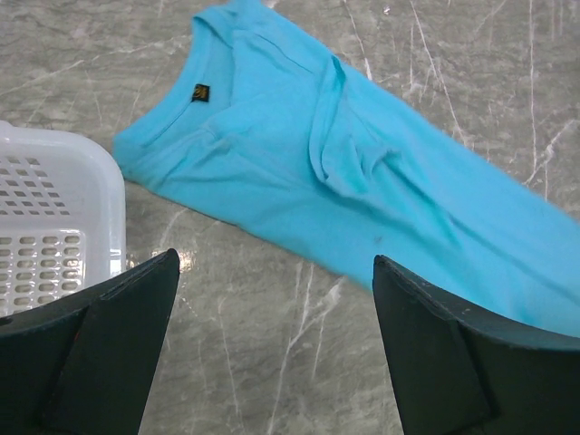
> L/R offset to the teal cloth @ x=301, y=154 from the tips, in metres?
Right 0.016 m
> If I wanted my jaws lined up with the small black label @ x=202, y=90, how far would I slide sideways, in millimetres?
Left 83 mm
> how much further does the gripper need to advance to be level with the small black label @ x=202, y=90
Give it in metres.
0.241 m
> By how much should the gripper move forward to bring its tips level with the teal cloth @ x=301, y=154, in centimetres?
20.4 cm
